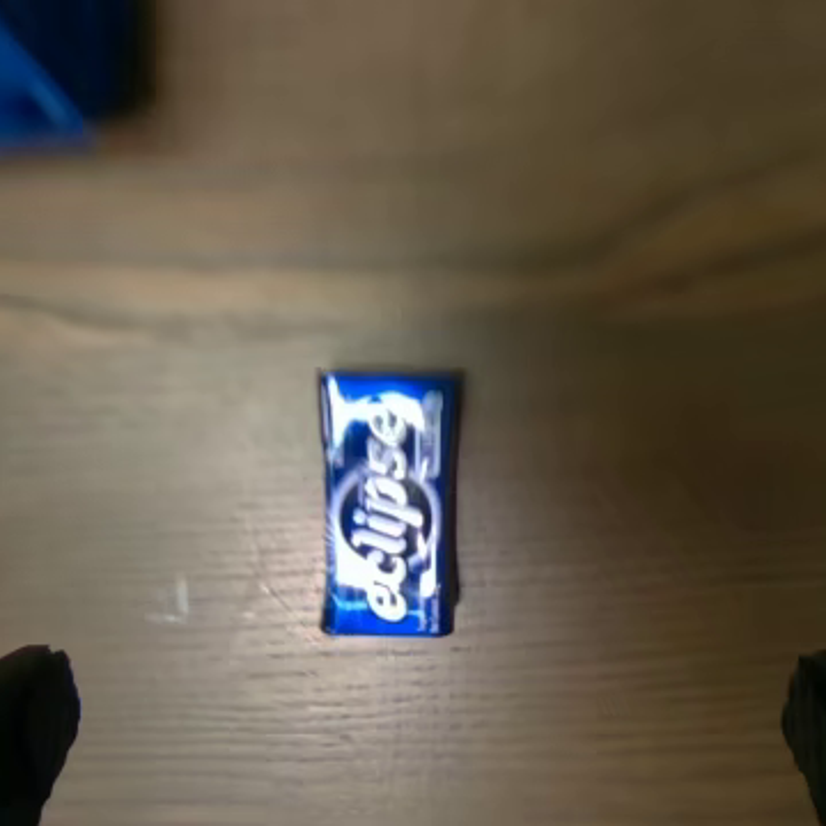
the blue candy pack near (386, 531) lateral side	Left.
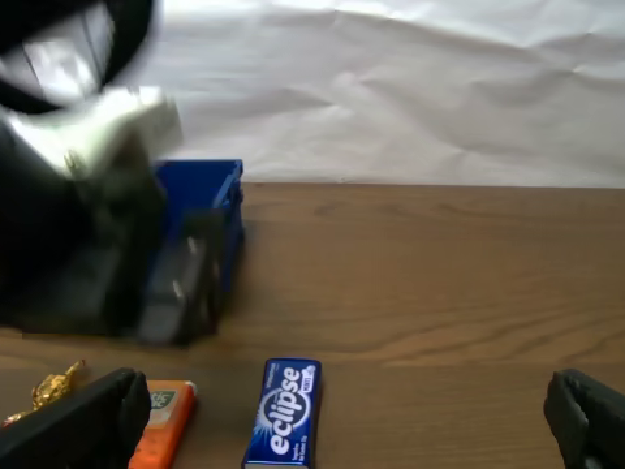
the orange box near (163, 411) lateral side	Left.
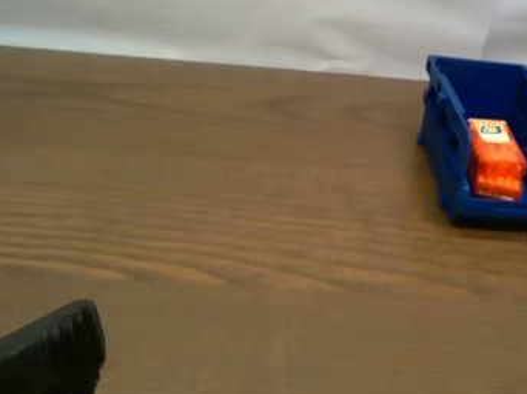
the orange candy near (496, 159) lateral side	Right.
